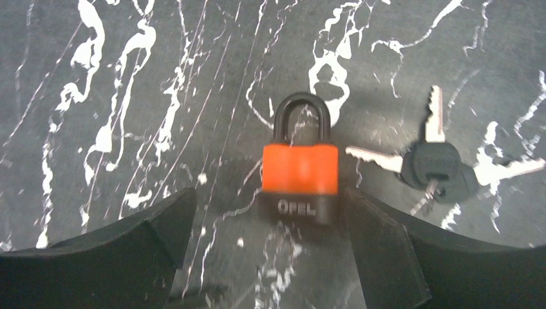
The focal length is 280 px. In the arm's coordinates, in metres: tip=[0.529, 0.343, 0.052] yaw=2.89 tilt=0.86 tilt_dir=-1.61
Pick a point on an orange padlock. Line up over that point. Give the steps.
Orange padlock: at (299, 174)
Where the gripper would land: (261, 188)
Gap right in the image ≈ 0.020 m
Gap up in the image ≈ 0.009 m
Image right, in the arm's axes = (cos(yaw), sin(yaw)) = (cos(2.89), sin(2.89)) = (-0.969, 0.249)
Image up, in the arm's axes = (-sin(yaw), cos(yaw)) = (-0.249, -0.969)
Move = gap right * image right + gap up * image up = 0.020 * (-0.969, 0.249) + 0.009 * (-0.249, -0.969) = (-0.022, -0.004) m
New position = tip + move = (0.529, 0.343) + (-0.022, -0.004) = (0.507, 0.339) m
Distance to move = sqrt((-0.022)^2 + (-0.004)^2) = 0.022 m
Lined up to begin with (within 0.02 m)? 0.022 >= 0.02, so no
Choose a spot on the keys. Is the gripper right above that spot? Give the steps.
Keys: at (438, 161)
Where the gripper would land: (261, 188)
Gap right in the image ≈ 0.092 m
Gap up in the image ≈ 0.015 m
Image right, in the arm's axes = (cos(yaw), sin(yaw)) = (cos(2.89), sin(2.89)) = (-0.969, 0.249)
Image up, in the arm's axes = (-sin(yaw), cos(yaw)) = (-0.249, -0.969)
Move = gap right * image right + gap up * image up = 0.092 * (-0.969, 0.249) + 0.015 * (-0.249, -0.969) = (-0.093, 0.008) m
New position = tip + move = (0.529, 0.343) + (-0.093, 0.008) = (0.436, 0.351) m
Distance to move = sqrt((-0.093)^2 + 0.008^2) = 0.093 m
Lined up (within 0.02 m)? 0.093 >= 0.02, so no
